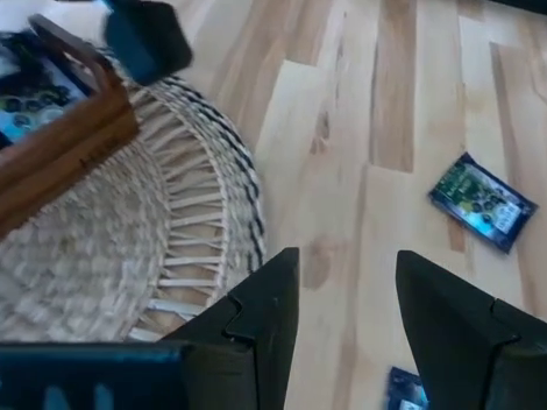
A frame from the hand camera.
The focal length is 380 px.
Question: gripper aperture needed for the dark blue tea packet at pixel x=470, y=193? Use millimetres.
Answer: Roughly 72 millimetres

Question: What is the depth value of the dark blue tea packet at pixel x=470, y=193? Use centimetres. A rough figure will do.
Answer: Roughly 31 centimetres

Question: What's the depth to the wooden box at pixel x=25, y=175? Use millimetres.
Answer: Roughly 225 millimetres

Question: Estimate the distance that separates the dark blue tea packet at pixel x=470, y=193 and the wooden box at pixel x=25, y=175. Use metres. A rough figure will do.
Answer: Roughly 0.31 metres

